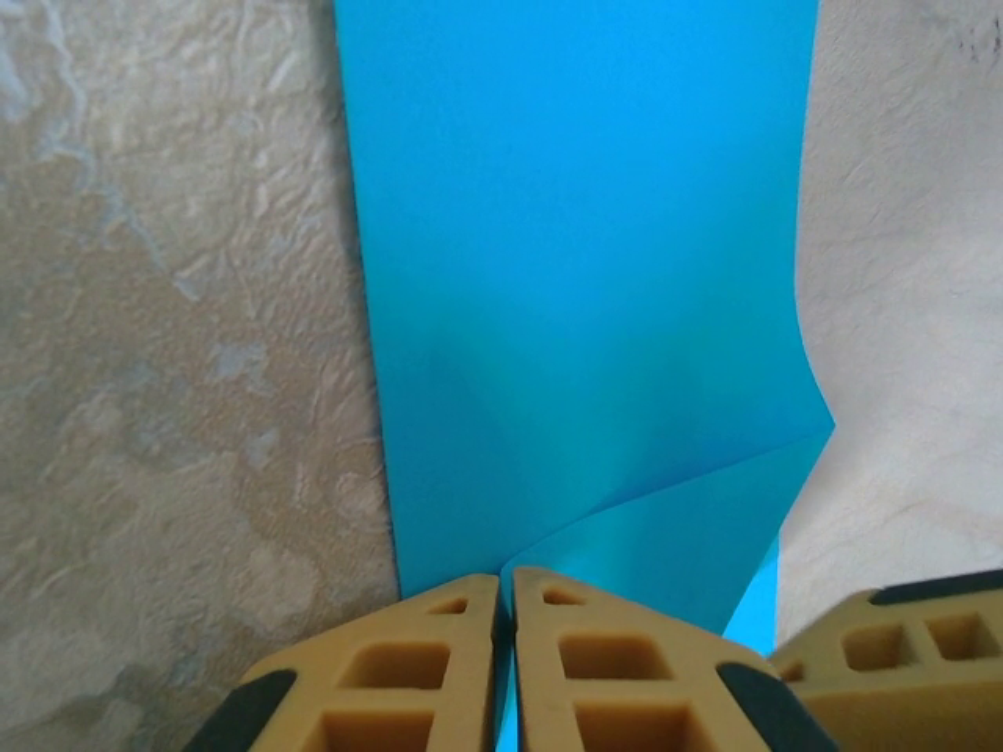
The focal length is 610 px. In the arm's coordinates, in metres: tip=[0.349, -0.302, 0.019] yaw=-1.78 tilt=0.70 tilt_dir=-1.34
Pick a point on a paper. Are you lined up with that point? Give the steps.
Paper: at (604, 411)
Where the gripper would land if lowered vertically: (496, 592)
Error right in the image ~ 0.021 m
Error up in the image ~ 0.026 m
Image right, in the arm's axes = (cos(yaw), sin(yaw)) = (cos(-1.78), sin(-1.78)) = (-0.208, -0.978)
Image up, in the arm's axes = (-sin(yaw), cos(yaw)) = (0.978, -0.208)
Move = error right * image right + error up * image up = 0.021 * (-0.208, -0.978) + 0.026 * (0.978, -0.208) = (0.021, -0.026) m
New position = tip + move = (0.349, -0.302) + (0.021, -0.026) = (0.370, -0.328) m
Length of the move = sqrt(0.021**2 + (-0.026)**2) = 0.033 m
Lined up (within 0.02 m)? 0.033 >= 0.02, so no
